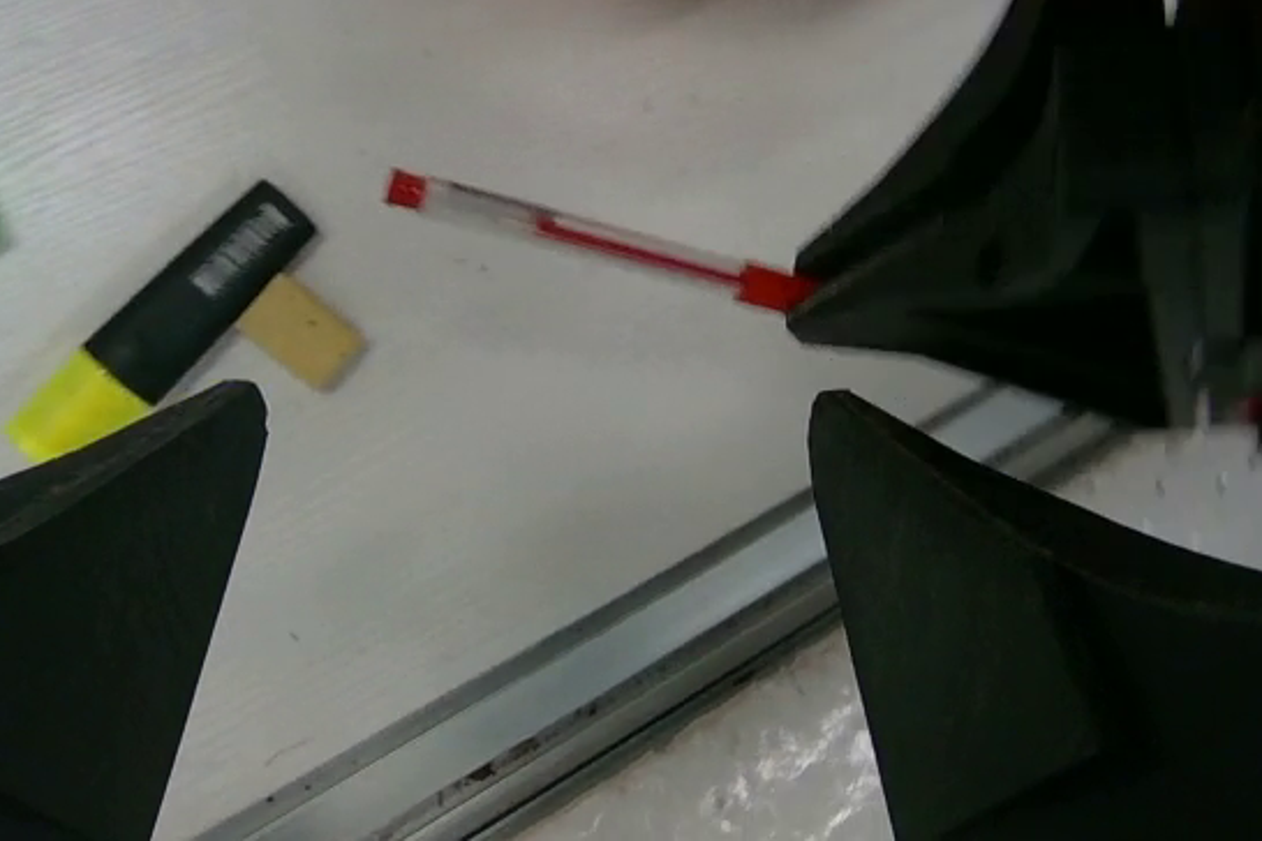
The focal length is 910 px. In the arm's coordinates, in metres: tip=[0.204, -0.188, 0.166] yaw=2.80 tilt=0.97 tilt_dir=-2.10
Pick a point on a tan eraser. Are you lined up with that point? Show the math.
Tan eraser: pixel (303, 333)
Where the gripper would land if lowered vertically: (429, 379)
Error right in the picture ≈ -0.040 m
Error up in the picture ≈ 0.014 m
Picture right, in the arm's axes = (cos(yaw), sin(yaw)) = (cos(2.80), sin(2.80)) = (-0.942, 0.335)
Picture up, in the arm's axes = (-sin(yaw), cos(yaw)) = (-0.335, -0.942)
Move = error right * picture right + error up * picture up = -0.040 * (-0.942, 0.335) + 0.014 * (-0.335, -0.942) = (0.033, -0.027) m
Target = tip + move = (0.204, -0.188) + (0.033, -0.027) = (0.237, -0.215) m
Length of the move = sqrt(0.033^2 + (-0.027)^2) = 0.043 m
Lined up (within 0.02 m)? 0.043 >= 0.02, so no
